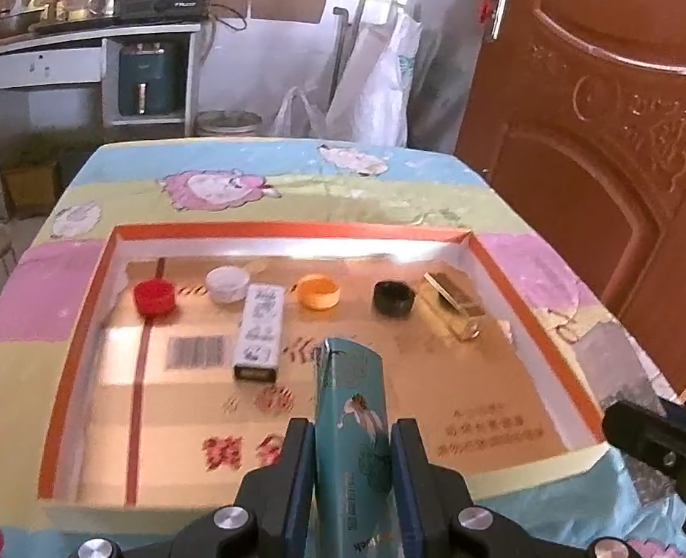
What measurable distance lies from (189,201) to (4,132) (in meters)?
1.636

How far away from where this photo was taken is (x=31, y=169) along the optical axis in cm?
143.9

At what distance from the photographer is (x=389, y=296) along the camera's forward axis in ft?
1.087

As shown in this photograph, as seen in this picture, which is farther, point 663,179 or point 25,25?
point 25,25

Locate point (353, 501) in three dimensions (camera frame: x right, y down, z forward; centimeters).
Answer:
(0.2, 5.5, 10.2)

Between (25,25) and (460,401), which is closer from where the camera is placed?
(460,401)

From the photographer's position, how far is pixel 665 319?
547 mm

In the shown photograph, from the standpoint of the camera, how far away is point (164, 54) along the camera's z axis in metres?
1.435

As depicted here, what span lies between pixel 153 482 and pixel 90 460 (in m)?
0.038

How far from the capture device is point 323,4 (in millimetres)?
1789

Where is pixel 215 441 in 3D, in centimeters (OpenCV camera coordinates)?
(-6.7, 8.3, 21.6)

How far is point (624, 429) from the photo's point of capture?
0.141m

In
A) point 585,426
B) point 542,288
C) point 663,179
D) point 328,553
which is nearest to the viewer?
point 328,553

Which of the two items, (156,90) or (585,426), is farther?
(156,90)

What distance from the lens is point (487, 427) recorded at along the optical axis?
249 mm

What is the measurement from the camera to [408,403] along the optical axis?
25.5cm

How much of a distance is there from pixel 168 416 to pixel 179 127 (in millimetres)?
1615

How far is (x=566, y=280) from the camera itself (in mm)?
421

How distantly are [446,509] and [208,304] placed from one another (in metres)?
0.250

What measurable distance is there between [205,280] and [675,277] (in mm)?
623

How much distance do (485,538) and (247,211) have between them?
0.395 meters

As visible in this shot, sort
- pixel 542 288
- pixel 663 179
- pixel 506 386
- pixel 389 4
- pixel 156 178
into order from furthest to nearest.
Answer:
pixel 389 4
pixel 663 179
pixel 156 178
pixel 542 288
pixel 506 386

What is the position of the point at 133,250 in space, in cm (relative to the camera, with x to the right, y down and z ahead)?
(-16.5, -2.5, 32.8)
